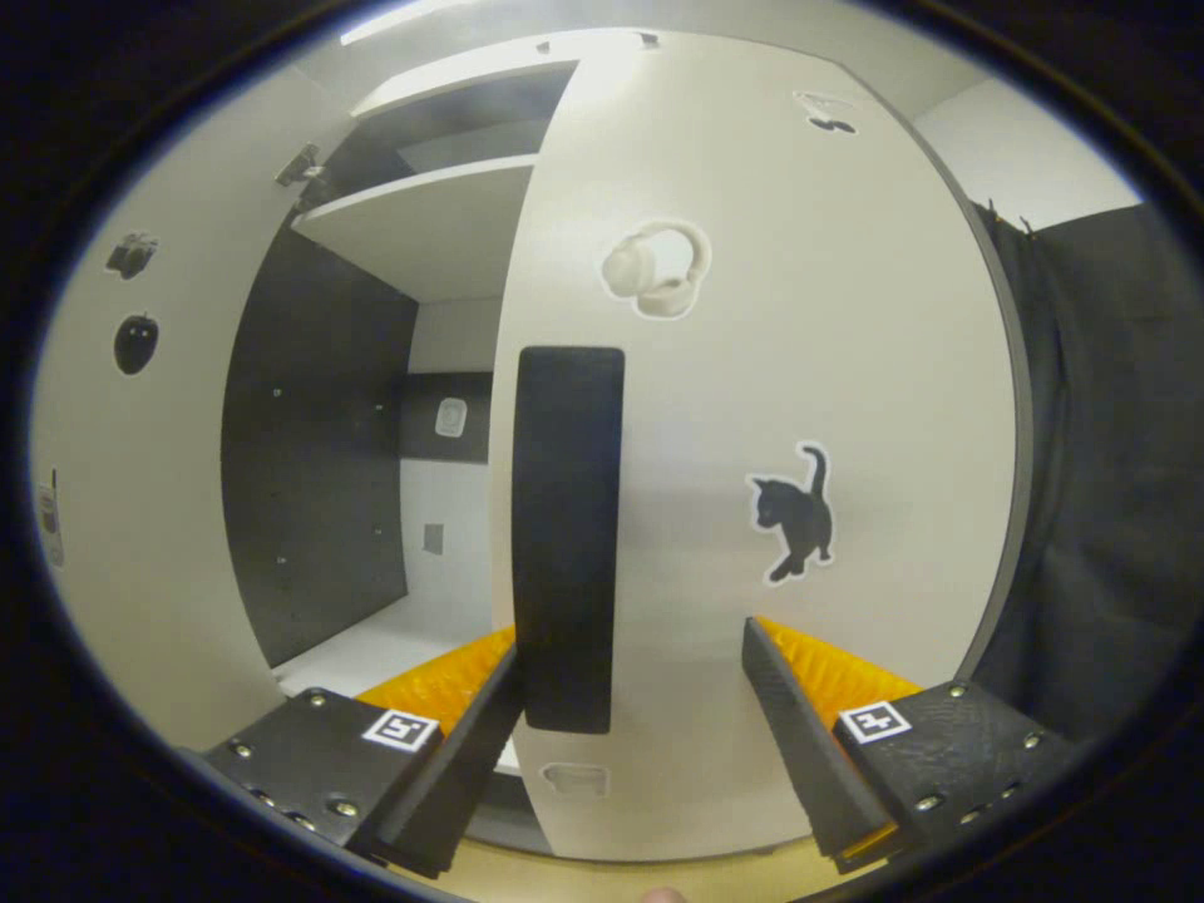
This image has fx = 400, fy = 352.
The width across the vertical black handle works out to 3.1 centimetres.
